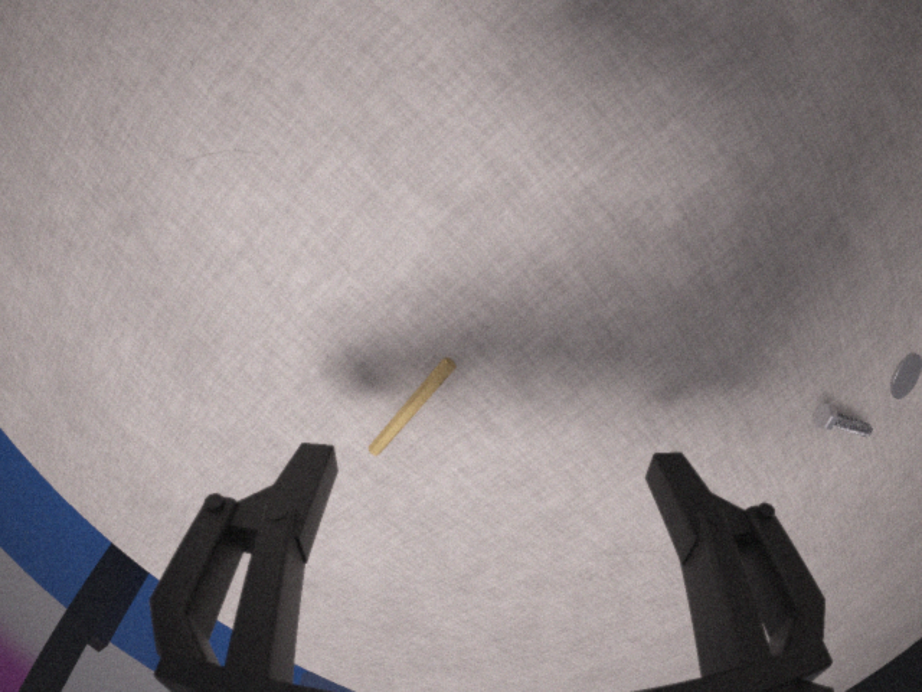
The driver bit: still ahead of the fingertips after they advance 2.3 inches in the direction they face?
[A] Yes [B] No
B
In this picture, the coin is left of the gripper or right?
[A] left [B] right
B
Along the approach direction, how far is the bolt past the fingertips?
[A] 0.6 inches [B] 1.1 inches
A
